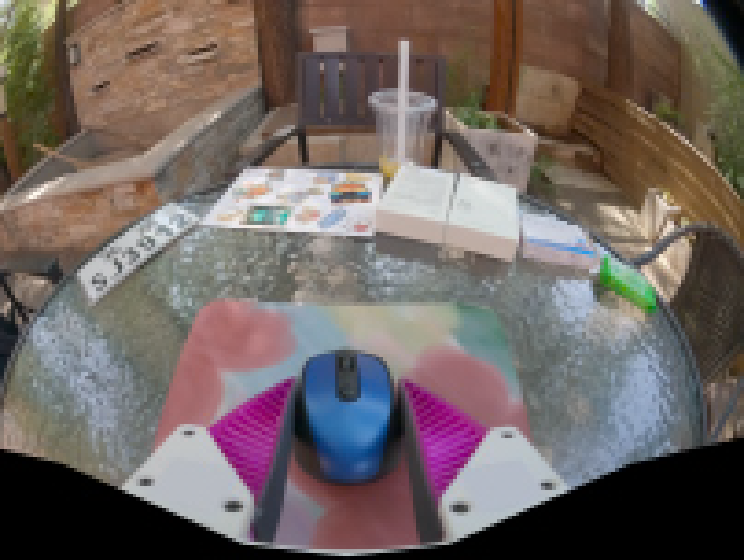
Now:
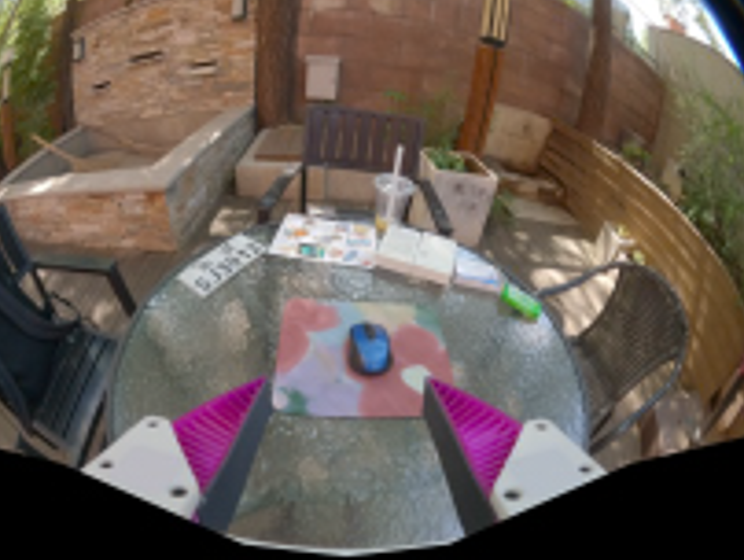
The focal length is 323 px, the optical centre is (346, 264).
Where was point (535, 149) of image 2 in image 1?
[566, 112]
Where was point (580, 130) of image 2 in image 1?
[611, 89]
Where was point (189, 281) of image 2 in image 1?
[86, 279]
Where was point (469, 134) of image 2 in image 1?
[498, 92]
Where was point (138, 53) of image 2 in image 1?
[134, 48]
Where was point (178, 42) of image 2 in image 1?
[174, 31]
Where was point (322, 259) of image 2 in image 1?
[283, 227]
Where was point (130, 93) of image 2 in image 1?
[131, 90]
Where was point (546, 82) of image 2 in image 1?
[569, 42]
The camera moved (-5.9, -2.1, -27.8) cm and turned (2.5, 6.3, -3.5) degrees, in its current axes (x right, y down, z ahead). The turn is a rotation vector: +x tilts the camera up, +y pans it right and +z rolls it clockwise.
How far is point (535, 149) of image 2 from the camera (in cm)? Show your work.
Same point in image 1: (566, 112)
Lens distortion: too large to triangulate
Depth by eye ≈ 307.1 cm
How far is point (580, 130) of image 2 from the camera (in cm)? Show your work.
Same point in image 1: (611, 89)
Lens distortion: too large to triangulate
Depth by eye ≈ 250.2 cm
